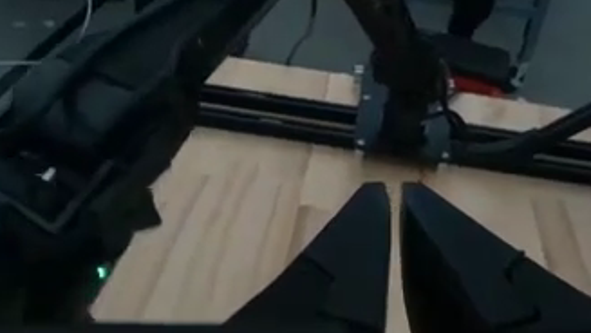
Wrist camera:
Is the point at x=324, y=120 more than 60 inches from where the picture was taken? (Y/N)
N.
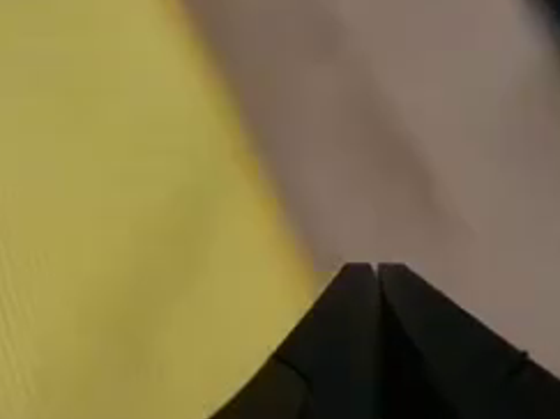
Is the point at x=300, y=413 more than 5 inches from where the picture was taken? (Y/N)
N.
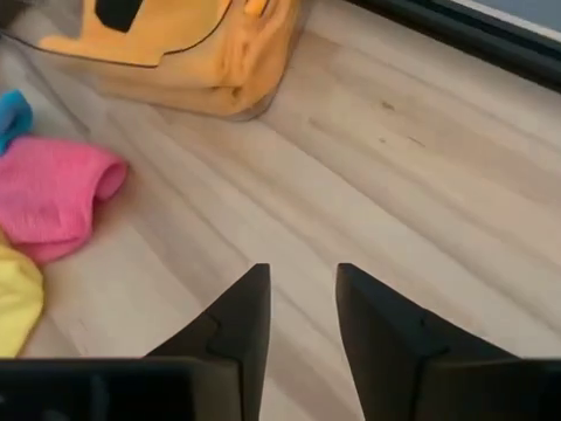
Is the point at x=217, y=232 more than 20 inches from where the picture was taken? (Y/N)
N.
